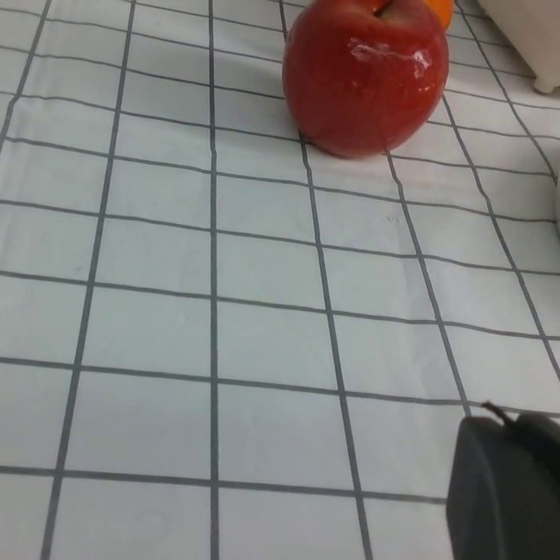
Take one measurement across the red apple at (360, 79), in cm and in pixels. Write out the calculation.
Physical size ≈ 7.2 cm
Opposite edges: (282, 79), (446, 79)
Apparent size = 446 - 282 = 164 px
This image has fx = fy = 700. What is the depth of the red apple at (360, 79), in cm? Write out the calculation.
Depth = focal length * physical size / apparent size = 700 * 7.2 / 164 = 30.7 cm
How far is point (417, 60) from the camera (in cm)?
29.9
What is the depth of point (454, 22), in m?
0.50
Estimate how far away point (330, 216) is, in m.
0.31
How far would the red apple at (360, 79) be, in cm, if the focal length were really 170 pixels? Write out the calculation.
Depth = focal length * physical size / apparent size = 170 * 7.2 / 164 = 7.5 cm
